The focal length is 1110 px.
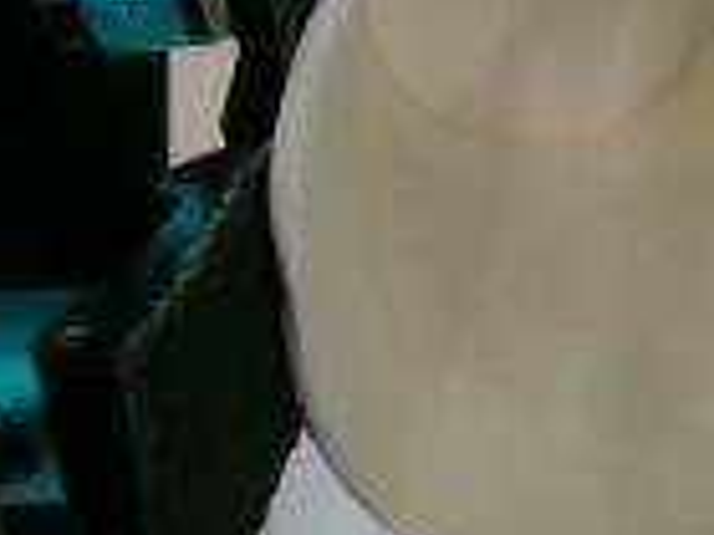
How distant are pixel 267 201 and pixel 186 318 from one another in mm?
15

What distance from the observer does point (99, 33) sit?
0.11 meters

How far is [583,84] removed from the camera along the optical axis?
5.72 inches

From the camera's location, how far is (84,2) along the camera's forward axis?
11.1 centimetres

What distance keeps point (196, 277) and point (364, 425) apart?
2.4cm

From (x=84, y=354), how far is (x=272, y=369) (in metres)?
0.02

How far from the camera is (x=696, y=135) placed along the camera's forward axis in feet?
0.44

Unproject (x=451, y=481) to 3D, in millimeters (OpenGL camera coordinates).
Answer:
(9, -19, -99)

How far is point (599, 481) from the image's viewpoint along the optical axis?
0.337ft

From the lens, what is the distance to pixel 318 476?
0.18 meters

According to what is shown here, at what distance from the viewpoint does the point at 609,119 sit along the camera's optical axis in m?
0.15

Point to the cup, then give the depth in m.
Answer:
(655,196), 0.133 m

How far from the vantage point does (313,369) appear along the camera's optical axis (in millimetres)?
92

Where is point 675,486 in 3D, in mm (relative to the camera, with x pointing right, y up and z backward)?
(30, -21, -102)
